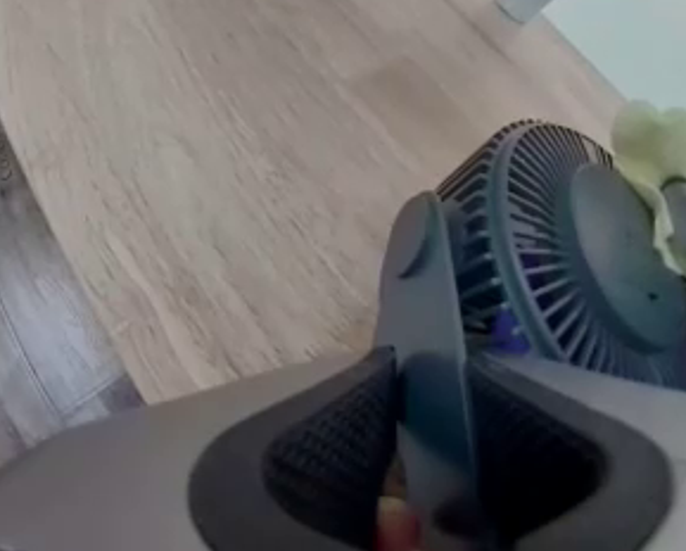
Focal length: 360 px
### is the camera less than 10 cm away from the spot at pixel (136, 343)
Return a boolean.
false

### Depth of the spot at pixel (183, 352) from the viewer?
14.1 cm

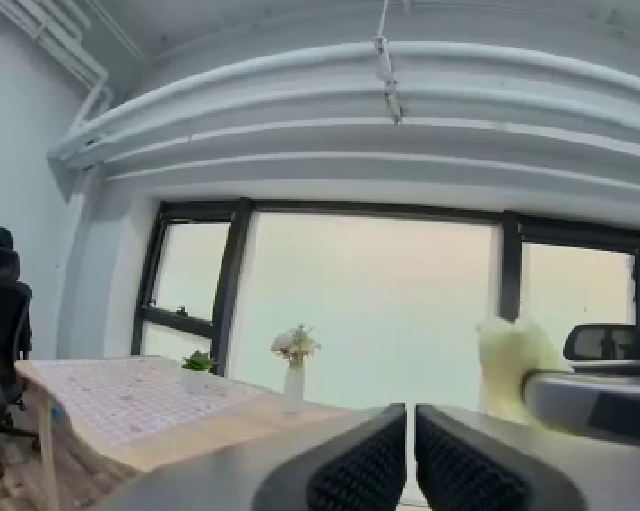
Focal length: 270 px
### is the camera less than 56 cm away from the spot at pixel (284, 33)
Return a boolean.
false

### Depth of the spot at pixel (397, 329) from the viewer?
140.3 cm

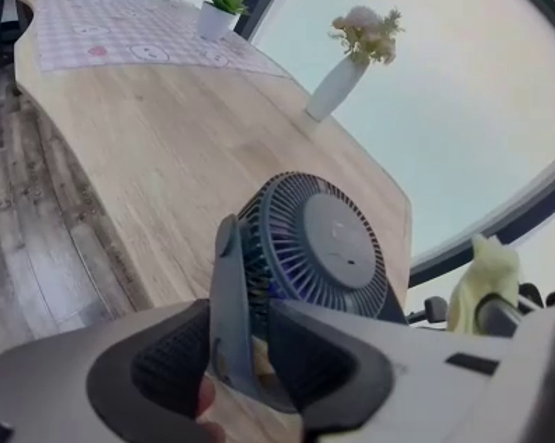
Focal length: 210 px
### is the camera less than 9 cm away from the spot at pixel (164, 278)
Return a boolean.
false

### Depth of the spot at pixel (371, 59) from the viewer?
41.8 cm

